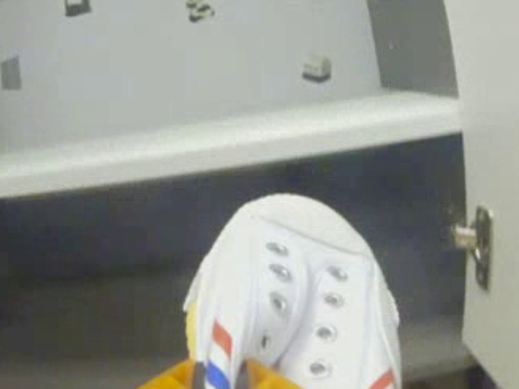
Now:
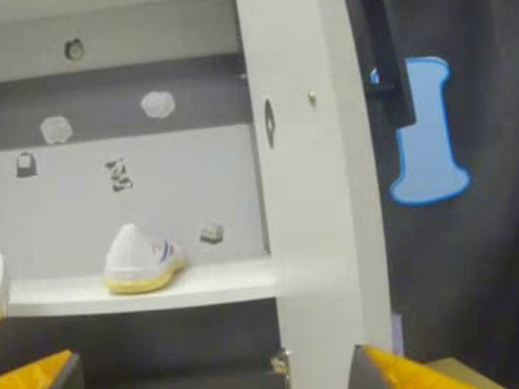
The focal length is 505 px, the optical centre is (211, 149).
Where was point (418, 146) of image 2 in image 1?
out of view
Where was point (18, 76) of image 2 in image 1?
out of view
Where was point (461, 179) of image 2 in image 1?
out of view
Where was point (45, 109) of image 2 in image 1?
out of view
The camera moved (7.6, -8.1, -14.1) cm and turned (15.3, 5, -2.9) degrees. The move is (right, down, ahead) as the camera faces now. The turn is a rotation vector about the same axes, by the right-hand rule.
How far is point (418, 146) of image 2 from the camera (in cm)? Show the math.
Match in image 1: out of view, so can't triangulate
Depth by eye: about 92.7 cm
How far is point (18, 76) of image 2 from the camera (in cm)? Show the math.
Match in image 1: out of view, so can't triangulate
Depth by eye: about 76.9 cm
